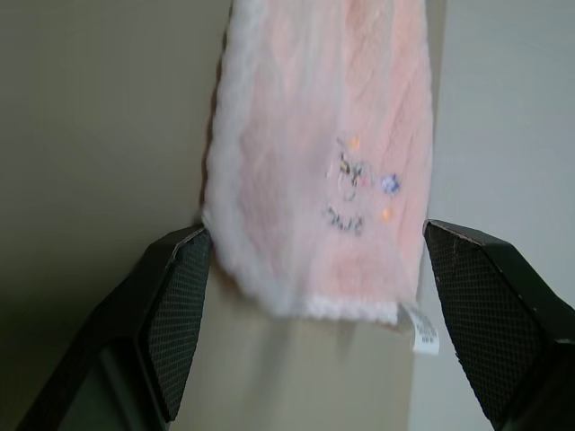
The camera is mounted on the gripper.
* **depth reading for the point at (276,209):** 10.7cm.
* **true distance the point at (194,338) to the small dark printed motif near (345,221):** 10.8cm.
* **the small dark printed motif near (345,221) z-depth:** 17.4cm.
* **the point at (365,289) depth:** 17.5cm.
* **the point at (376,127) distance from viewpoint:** 18.9cm.
